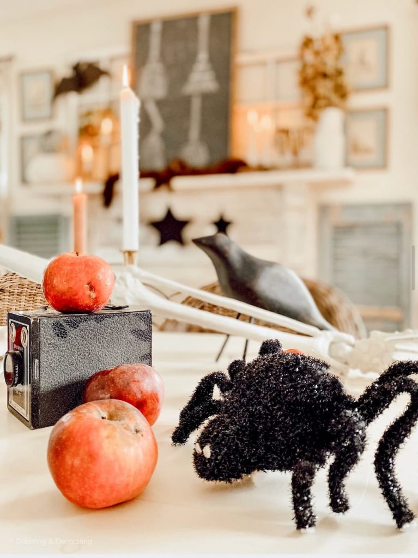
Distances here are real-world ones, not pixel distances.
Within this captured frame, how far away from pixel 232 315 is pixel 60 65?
11.5 feet

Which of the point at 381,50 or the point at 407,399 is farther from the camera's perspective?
the point at 381,50

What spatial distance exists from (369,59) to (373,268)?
4.37 feet

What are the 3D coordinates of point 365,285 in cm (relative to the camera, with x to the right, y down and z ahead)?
(100, 4, 306)

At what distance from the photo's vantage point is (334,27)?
10.1 feet

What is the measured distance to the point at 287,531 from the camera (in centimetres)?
31

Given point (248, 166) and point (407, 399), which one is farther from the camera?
point (248, 166)

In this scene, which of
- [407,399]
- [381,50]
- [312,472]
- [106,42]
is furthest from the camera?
[106,42]

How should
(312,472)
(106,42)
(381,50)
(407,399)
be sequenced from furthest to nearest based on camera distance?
(106,42) → (381,50) → (407,399) → (312,472)

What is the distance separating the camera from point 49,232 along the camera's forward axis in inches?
152

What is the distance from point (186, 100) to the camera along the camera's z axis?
3.39 m

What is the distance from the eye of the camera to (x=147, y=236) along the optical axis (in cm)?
355

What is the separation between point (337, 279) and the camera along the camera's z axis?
10.3 feet

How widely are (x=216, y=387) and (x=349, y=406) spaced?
14.5 inches

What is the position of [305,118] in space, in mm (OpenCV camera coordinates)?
(640, -1065, 3166)

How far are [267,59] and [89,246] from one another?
6.14ft

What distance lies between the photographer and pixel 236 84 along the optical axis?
130 inches

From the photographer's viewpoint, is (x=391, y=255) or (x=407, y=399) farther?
(x=391, y=255)

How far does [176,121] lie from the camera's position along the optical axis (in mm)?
3418

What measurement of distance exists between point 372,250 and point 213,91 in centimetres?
154

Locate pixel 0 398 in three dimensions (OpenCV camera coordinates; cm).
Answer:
(-28, 16, 64)

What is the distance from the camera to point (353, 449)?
31 cm

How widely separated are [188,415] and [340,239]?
9.37 feet
